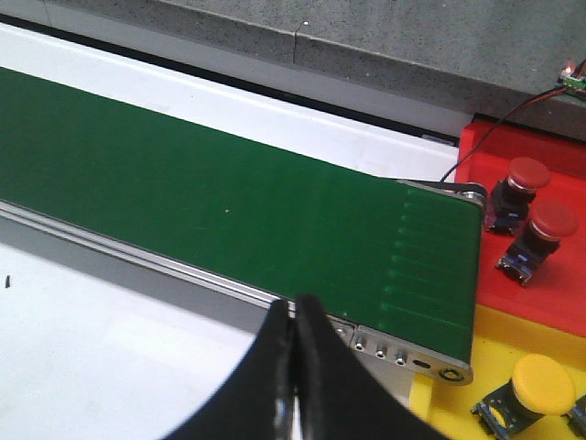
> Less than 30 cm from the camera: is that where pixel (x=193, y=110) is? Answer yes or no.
No
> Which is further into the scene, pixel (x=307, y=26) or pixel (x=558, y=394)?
Pixel (x=307, y=26)
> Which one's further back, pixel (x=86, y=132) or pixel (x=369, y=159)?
Pixel (x=369, y=159)
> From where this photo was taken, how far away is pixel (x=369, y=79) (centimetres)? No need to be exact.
52 cm
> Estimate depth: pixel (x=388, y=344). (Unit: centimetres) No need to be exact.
31 cm
